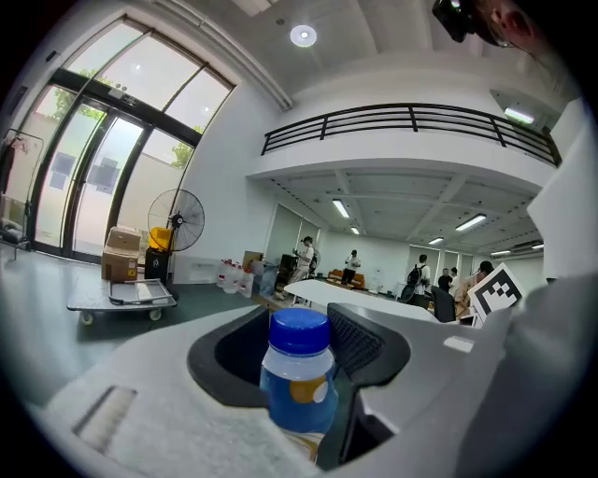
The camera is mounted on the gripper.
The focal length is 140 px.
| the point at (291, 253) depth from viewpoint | 528.3 cm |
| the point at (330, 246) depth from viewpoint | 742.7 cm |
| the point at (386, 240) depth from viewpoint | 612.3 cm |
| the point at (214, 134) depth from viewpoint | 223.3 cm |
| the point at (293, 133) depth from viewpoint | 278.5 cm |
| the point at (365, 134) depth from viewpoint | 166.1 cm |
